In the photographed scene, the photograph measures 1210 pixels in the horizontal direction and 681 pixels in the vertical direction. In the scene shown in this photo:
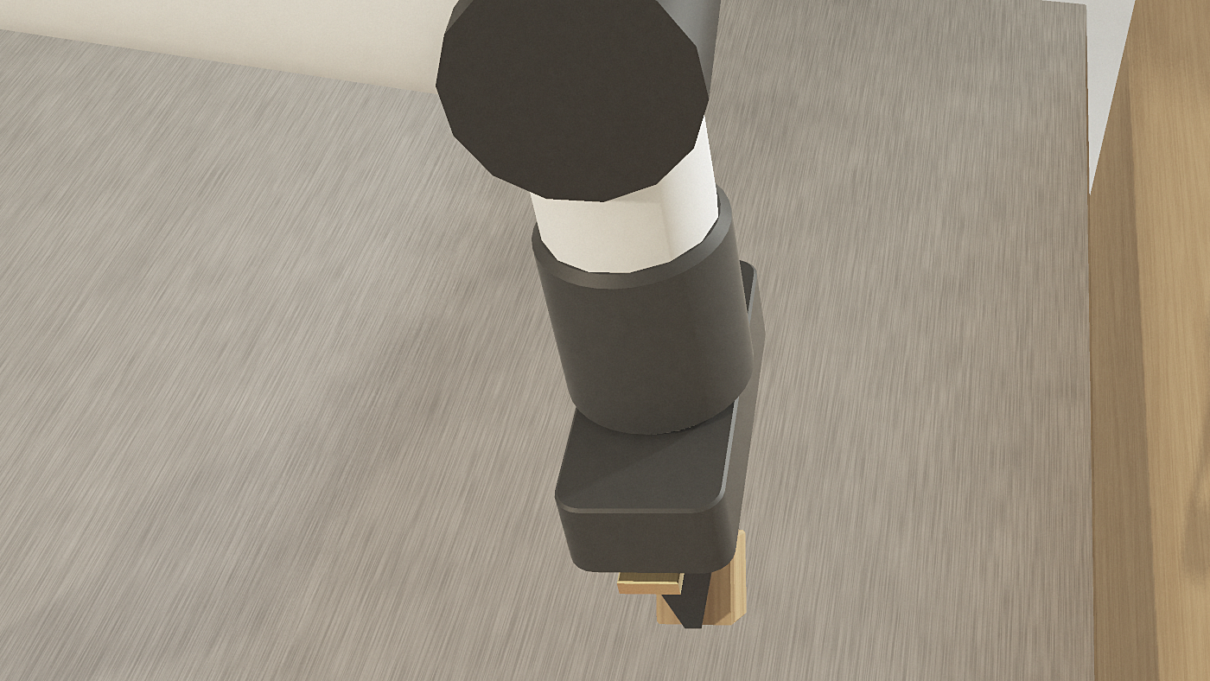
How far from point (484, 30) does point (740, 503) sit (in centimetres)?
18.6

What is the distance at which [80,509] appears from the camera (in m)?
0.948

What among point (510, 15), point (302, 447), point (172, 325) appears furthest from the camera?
point (172, 325)

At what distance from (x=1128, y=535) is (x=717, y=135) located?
40.5 cm

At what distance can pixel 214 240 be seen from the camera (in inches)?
44.52

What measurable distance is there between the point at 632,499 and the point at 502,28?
157mm

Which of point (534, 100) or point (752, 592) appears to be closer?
point (534, 100)

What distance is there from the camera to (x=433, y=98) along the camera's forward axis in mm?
1258

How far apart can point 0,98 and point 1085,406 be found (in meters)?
0.820

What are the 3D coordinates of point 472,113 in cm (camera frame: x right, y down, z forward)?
(-3.5, -6.0, 44.4)

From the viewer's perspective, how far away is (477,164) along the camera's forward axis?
1195mm

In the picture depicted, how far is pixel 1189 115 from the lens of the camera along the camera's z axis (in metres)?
1.030

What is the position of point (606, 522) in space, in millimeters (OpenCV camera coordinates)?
(0, 56, 512)

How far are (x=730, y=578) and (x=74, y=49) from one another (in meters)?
0.908

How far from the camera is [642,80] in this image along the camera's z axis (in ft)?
1.414

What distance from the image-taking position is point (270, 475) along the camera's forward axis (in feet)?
3.170

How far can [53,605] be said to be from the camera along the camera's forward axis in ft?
2.939

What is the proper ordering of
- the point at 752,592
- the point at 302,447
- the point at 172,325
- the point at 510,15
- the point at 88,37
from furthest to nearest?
the point at 172,325 > the point at 302,447 > the point at 752,592 > the point at 88,37 > the point at 510,15

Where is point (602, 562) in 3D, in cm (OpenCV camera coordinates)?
(-0.1, 7.0, 52.4)

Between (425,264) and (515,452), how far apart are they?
7.40 inches

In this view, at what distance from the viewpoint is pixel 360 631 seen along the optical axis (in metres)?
0.881

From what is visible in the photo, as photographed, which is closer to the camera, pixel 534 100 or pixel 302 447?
pixel 534 100
